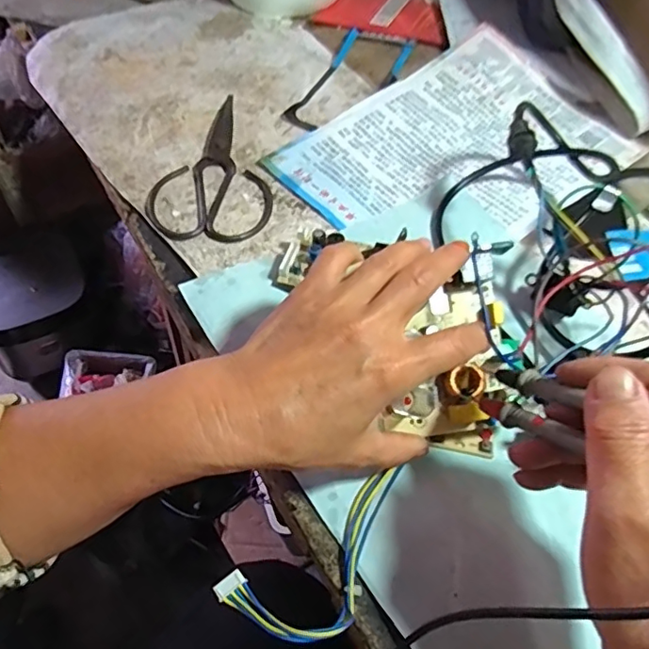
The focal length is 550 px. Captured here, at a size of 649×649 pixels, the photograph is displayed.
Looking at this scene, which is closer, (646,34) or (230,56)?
(646,34)

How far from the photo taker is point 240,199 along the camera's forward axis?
1.559 feet

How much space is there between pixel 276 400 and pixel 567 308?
235 mm

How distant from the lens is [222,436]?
0.830ft

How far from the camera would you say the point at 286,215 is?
1.533ft

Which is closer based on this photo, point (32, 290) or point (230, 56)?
point (230, 56)

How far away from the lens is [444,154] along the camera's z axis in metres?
0.519

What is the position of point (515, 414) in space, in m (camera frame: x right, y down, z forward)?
(0.092, 0.045, 0.274)

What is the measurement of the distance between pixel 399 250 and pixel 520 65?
36.2cm

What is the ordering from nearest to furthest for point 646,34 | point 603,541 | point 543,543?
1. point 603,541
2. point 543,543
3. point 646,34

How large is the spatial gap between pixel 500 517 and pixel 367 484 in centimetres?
7.7

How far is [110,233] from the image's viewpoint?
127.4 cm

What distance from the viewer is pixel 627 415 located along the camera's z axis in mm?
216

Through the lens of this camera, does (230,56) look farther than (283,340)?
Yes

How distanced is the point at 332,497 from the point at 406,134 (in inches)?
13.98

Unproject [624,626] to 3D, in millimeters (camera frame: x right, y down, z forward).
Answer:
(104, 105, 195)

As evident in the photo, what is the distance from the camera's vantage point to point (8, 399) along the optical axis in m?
0.284

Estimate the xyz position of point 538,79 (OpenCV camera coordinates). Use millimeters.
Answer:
(202, -233, 566)

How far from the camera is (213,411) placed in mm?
254

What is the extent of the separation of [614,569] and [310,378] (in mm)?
139

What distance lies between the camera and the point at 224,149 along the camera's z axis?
510 mm

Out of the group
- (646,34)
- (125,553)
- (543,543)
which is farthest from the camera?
(125,553)

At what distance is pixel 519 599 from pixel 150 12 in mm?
702
